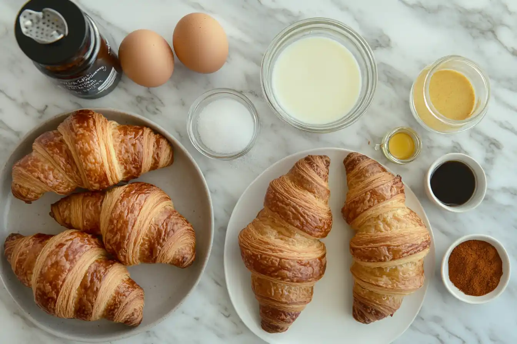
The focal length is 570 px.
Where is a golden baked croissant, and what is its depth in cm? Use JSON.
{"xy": [288, 242], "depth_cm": 46.9}
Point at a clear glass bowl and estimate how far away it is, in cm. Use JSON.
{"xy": [340, 37], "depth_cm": 50.6}
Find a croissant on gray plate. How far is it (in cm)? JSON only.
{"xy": [88, 156], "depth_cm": 44.8}
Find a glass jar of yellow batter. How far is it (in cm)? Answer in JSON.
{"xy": [449, 95], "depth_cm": 50.1}
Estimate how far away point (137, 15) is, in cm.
50.9
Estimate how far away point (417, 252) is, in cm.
46.7
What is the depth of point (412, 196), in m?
0.50
